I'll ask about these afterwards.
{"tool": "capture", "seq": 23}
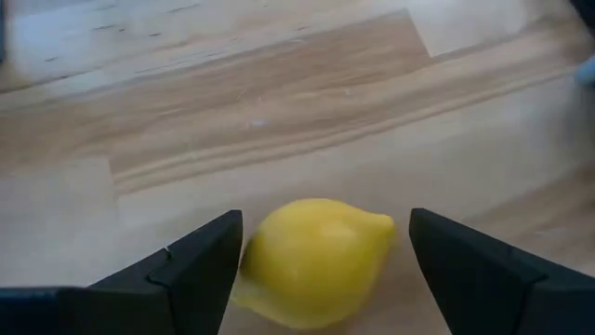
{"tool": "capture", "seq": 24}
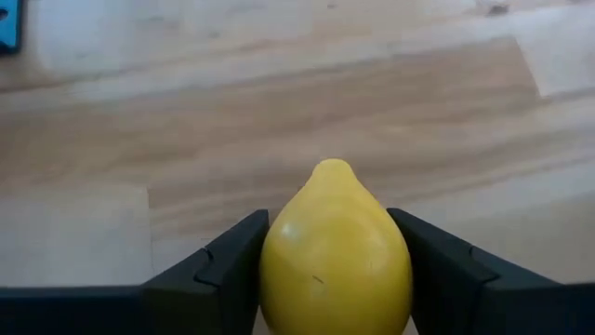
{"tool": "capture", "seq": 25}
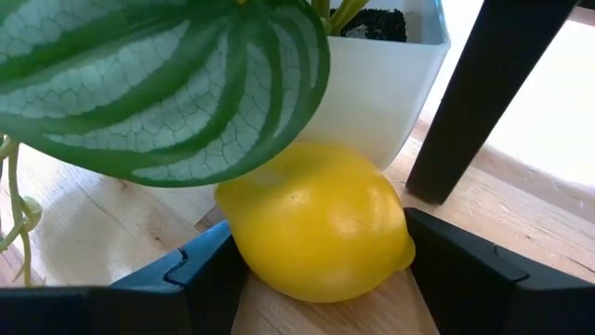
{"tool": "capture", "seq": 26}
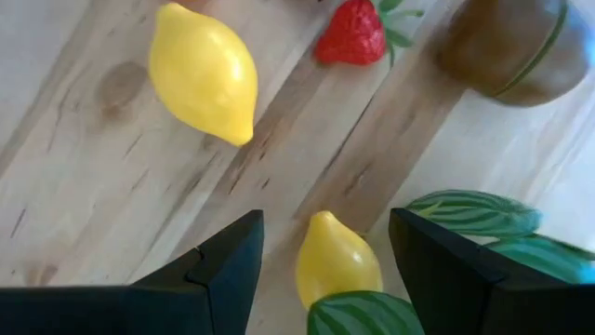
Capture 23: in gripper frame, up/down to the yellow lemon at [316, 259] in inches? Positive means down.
+0.3
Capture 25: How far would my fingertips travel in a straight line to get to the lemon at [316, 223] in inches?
1.4
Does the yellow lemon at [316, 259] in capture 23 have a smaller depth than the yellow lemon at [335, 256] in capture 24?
No.
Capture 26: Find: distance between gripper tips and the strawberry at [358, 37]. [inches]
3.2
